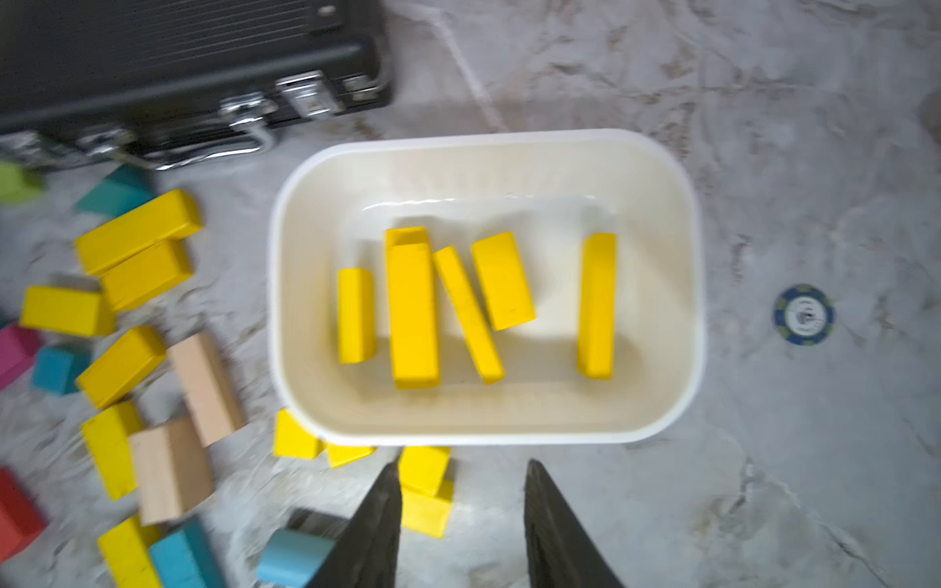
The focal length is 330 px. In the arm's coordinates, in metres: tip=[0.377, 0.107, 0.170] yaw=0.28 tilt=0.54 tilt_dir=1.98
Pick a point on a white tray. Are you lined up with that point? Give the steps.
White tray: pixel (484, 430)
Going straight down, the gripper lands at: (480, 381)
Error right in the picture: about 0.004 m
Error up in the picture: about -0.016 m
Picture right, in the arm's axes = (cos(yaw), sin(yaw)) = (cos(0.28), sin(0.28)) = (0.961, 0.276)
Picture up, in the arm's axes = (-sin(yaw), cos(yaw)) = (-0.276, 0.961)
Move = error right * picture right + error up * picture up = 0.004 * (0.961, 0.276) + (-0.016) * (-0.276, 0.961) = (0.008, -0.014) m
New position = tip + move = (0.377, 0.107) + (0.008, -0.014) = (0.385, 0.093) m
Length of the move = sqrt(0.008^2 + (-0.014)^2) = 0.016 m
Lined up (within 0.02 m)? 0.016 < 0.02, so yes
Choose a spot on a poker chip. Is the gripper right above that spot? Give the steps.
Poker chip: pixel (804, 315)
Going straight down, the gripper lands at: (480, 381)
Error right in the picture: about 0.231 m
Error up in the picture: about 0.047 m
Picture right, in the arm's axes = (cos(yaw), sin(yaw)) = (cos(0.28), sin(0.28)) = (0.961, 0.276)
Picture up, in the arm's axes = (-sin(yaw), cos(yaw)) = (-0.276, 0.961)
Move = error right * picture right + error up * picture up = 0.231 * (0.961, 0.276) + 0.047 * (-0.276, 0.961) = (0.209, 0.109) m
New position = tip + move = (0.377, 0.107) + (0.209, 0.109) = (0.586, 0.216) m
Length of the move = sqrt(0.209^2 + 0.109^2) = 0.236 m
Lined up (within 0.02 m)? 0.236 >= 0.02, so no
